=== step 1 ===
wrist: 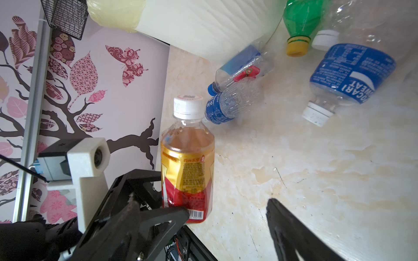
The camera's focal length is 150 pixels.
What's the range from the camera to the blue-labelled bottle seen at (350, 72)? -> 15.9 cm
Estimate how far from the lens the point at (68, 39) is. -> 56.5 cm
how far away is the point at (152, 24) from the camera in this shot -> 23.2 cm
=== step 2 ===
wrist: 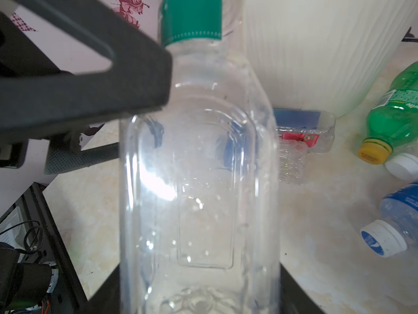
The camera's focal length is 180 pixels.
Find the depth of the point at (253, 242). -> 7.1 cm
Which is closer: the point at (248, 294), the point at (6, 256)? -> the point at (248, 294)
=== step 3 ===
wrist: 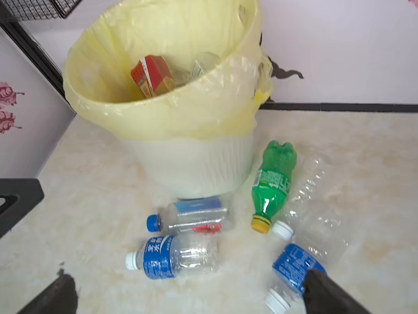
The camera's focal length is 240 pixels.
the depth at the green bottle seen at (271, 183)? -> 42.0 cm
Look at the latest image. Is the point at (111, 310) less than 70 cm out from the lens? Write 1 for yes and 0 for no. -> 1
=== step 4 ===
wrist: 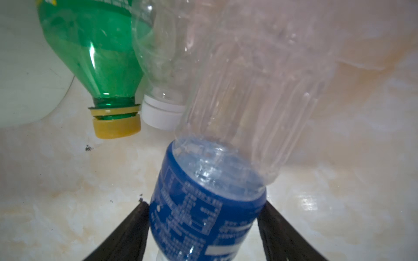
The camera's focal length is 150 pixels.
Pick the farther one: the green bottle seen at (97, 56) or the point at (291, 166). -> the point at (291, 166)
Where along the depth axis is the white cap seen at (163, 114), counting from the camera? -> 9.7 cm
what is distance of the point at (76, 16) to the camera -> 7.3 cm
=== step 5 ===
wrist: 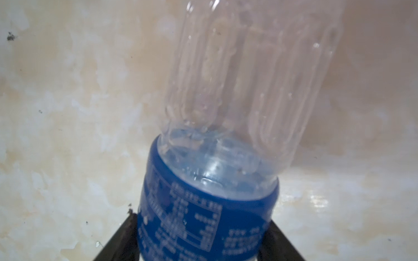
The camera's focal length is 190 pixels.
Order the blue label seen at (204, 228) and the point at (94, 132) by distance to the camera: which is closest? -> the blue label seen at (204, 228)
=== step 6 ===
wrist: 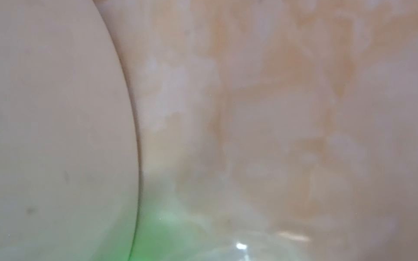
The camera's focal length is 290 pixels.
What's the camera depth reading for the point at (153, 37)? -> 12.2 cm
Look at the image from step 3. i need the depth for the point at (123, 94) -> 41.8 cm
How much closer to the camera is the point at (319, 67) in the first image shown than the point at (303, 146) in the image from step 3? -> 32.5 cm
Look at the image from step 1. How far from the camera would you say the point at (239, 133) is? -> 34.4 cm
